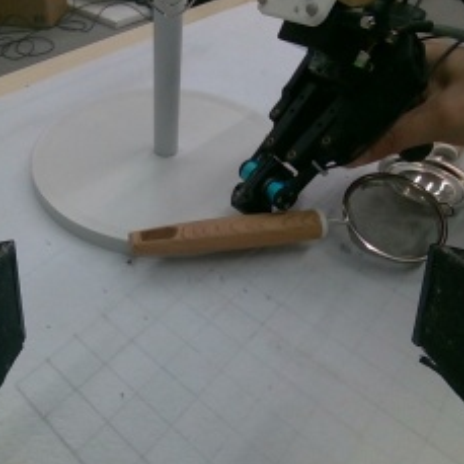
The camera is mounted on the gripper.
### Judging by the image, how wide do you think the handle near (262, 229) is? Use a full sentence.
The true width of the handle near (262, 229) is 20 mm.

